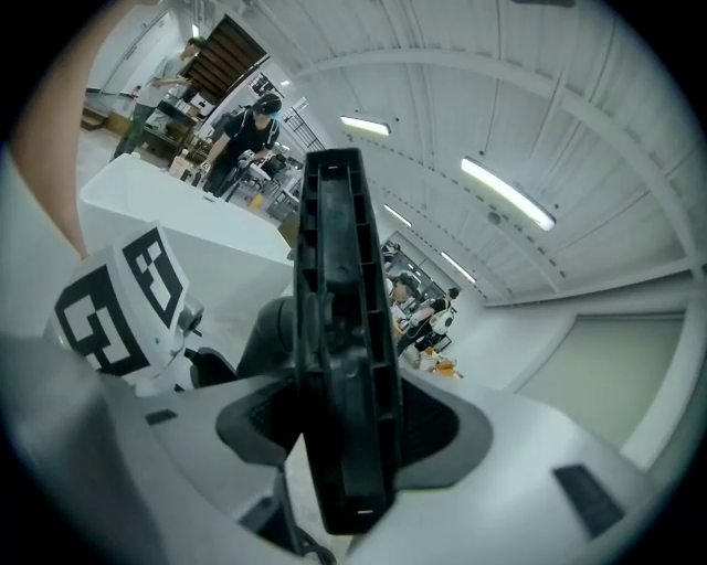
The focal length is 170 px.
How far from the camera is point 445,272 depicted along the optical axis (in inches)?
183.46

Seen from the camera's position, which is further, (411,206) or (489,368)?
(411,206)

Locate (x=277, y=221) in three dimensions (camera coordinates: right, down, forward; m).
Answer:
(-2.169, -1.776, 4.282)

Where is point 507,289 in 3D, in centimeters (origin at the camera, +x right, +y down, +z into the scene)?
(371.0, 12.9, 322.8)

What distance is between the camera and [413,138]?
2070 mm

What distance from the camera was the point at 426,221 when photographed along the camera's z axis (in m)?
4.400

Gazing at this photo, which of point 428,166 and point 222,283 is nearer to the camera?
point 222,283

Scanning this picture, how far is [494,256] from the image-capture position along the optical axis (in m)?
2.882

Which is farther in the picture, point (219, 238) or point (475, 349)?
point (475, 349)

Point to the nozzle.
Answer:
[338,331]

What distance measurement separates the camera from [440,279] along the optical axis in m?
4.734

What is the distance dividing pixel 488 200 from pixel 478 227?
841 mm

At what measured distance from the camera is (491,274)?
136.05 inches

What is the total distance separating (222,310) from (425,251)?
5006 millimetres

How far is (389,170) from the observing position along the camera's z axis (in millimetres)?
3549

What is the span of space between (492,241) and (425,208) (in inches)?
73.37

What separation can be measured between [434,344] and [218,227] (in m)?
5.477

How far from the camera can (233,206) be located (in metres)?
1.178
